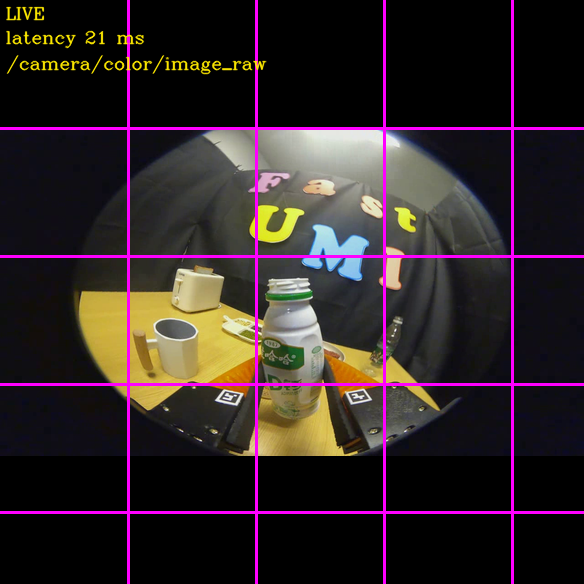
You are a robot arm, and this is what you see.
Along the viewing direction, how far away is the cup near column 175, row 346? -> 0.157 m.
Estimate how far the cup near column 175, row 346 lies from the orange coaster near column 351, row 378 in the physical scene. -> About 0.230 m, straight-line.
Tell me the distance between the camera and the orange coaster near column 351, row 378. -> 0.092 m, roughly.
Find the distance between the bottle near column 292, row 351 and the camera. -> 0.101 m or so.
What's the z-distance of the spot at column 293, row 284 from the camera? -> 0.106 m.
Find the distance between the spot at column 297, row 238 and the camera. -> It's about 0.807 m away.
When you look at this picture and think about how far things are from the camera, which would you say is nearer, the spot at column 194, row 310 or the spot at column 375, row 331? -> The spot at column 194, row 310, by the look of it.
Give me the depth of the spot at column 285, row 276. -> 0.833 m from the camera.
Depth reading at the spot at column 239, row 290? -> About 0.888 m.
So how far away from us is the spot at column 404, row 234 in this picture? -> Somewhere near 0.685 m.
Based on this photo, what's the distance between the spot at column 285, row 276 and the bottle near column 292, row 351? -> Just about 0.757 m.
